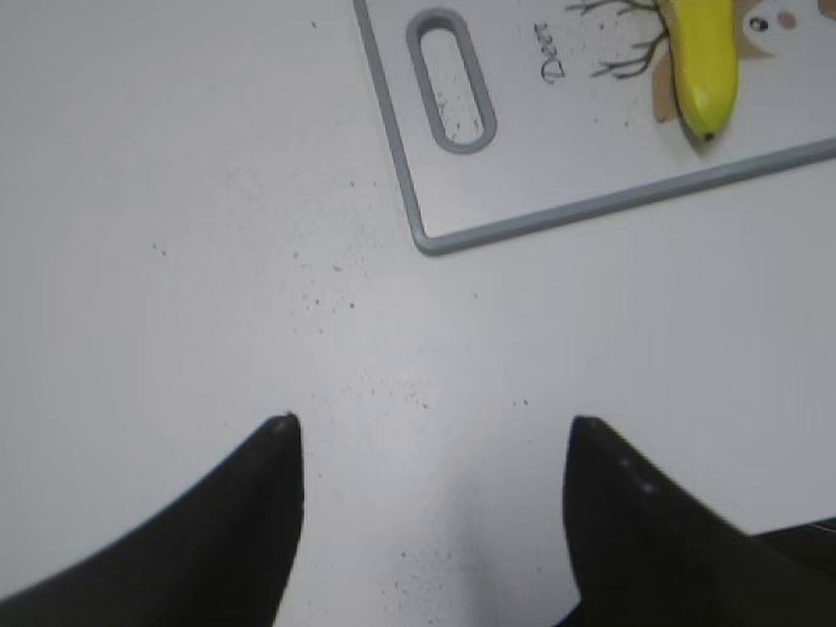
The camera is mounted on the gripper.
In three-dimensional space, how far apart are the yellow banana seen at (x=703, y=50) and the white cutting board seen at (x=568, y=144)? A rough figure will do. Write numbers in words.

nine centimetres

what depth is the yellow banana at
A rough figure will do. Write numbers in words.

thirty-six centimetres

